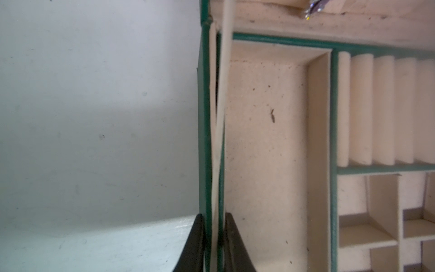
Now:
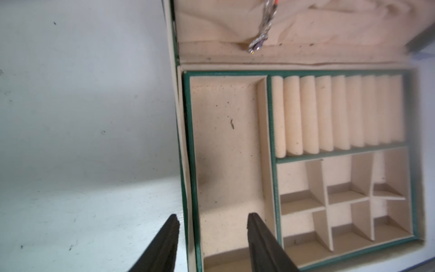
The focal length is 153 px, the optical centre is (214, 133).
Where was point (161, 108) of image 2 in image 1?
[174, 109]
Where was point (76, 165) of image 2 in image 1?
[65, 176]
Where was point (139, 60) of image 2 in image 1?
[150, 49]
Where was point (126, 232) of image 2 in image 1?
[124, 264]
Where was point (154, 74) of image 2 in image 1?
[168, 67]
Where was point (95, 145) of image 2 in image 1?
[90, 153]
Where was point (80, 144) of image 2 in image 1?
[73, 150]
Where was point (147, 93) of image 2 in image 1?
[159, 91]
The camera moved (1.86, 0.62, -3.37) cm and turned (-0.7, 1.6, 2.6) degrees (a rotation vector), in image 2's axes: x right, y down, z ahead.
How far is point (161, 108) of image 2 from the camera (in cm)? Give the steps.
Same point in image 1: (174, 109)
Lens distortion: small
With the camera's turn undone = (174, 109) rotated by (0.7, -1.6, -2.6) degrees = (168, 109)
Disparity in x = 168 - 161 = 7 px, too small to triangulate
Depth ≈ 16.3 cm
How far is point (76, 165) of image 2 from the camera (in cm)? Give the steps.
Same point in image 1: (65, 176)
Lens distortion: small
With the camera's turn undone = (65, 176) rotated by (0.7, -1.6, -2.6) degrees = (59, 182)
Disparity in x = 59 - 76 = -17 px
Pixels from centre = 59 - 214 = -155 px
Depth = (focal length × move right - pixels from centre × move ahead) / disparity = (153 × 1.86 - (-155) × (-3.37)) / (-17) = (284.58 - 522.35) / (-17) = -237.77 / (-17) = 14.0 cm
